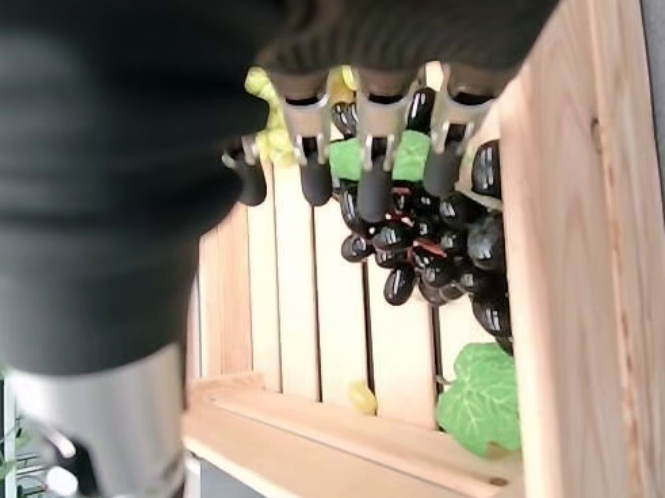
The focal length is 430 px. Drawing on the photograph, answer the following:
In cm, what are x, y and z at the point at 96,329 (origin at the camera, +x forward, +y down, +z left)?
(5.7, 1.1, 3.2)

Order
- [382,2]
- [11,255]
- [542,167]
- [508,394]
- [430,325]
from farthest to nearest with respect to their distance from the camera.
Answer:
[430,325] > [508,394] > [542,167] > [382,2] > [11,255]

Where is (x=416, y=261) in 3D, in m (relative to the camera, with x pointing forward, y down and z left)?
(0.241, 0.008, -0.047)

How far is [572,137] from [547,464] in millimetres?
104

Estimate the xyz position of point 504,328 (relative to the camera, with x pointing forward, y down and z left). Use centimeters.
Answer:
(21.1, 4.0, -8.6)

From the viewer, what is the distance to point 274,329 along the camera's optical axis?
394 mm

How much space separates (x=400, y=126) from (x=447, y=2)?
0.068m

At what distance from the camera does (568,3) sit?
15.9 cm

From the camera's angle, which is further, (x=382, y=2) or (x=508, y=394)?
(x=508, y=394)

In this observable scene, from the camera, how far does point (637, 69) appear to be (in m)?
0.209

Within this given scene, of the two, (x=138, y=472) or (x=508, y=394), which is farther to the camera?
(x=508, y=394)

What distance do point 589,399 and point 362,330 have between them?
0.185 m

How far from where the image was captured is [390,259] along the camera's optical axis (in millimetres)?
256

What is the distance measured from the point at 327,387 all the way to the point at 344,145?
185 millimetres

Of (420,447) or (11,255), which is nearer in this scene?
(11,255)

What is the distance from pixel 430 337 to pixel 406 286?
0.125 feet

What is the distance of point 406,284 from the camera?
0.262 m

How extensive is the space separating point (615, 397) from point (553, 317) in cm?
5.4

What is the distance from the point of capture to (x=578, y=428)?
127mm

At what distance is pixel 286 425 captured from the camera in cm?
28.6

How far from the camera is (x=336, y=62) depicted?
8.6 cm

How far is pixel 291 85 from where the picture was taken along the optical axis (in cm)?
12.3

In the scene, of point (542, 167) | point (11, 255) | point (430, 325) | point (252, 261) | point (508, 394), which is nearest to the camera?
point (11, 255)
